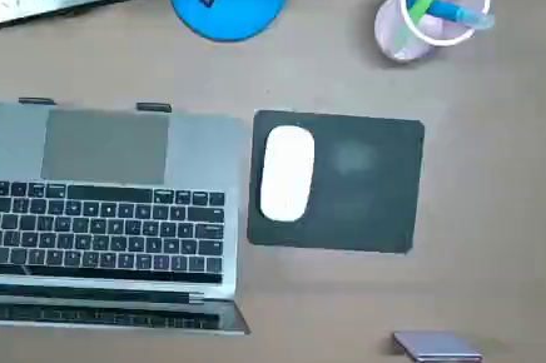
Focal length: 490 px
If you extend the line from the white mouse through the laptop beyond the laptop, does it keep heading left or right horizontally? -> left
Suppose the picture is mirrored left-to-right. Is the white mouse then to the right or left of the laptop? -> left
